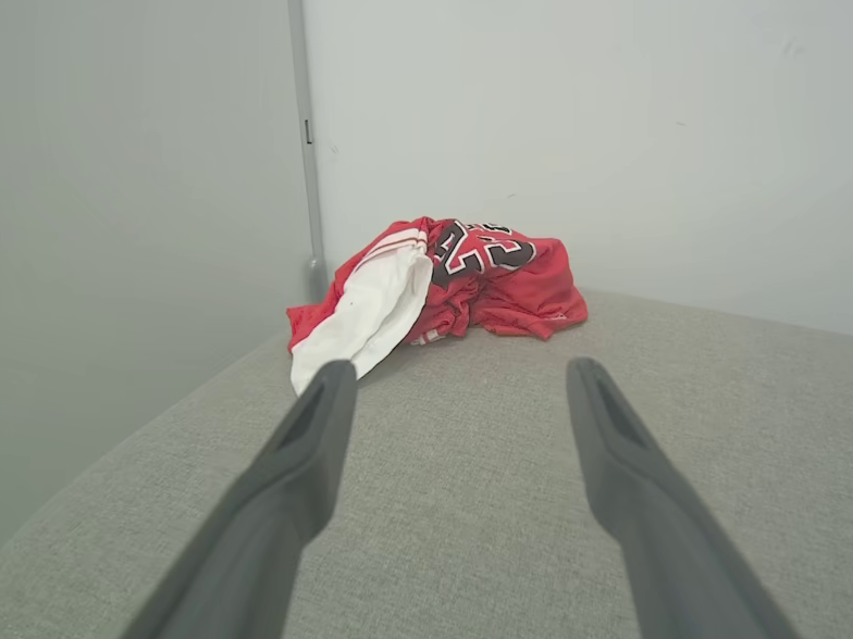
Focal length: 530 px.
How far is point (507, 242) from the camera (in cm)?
43.3
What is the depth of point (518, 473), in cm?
30.1
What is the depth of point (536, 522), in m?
0.272
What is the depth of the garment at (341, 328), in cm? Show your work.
Physical size ≈ 13.1 cm
Edge pixels: (291, 370), (429, 257)
Size in pixels = √((429 − 291)² + (370 − 257)²) = 178 px
Distance = focal length × physical size / size in pixels = 530 × 13.1 / 178 = 39.0 cm
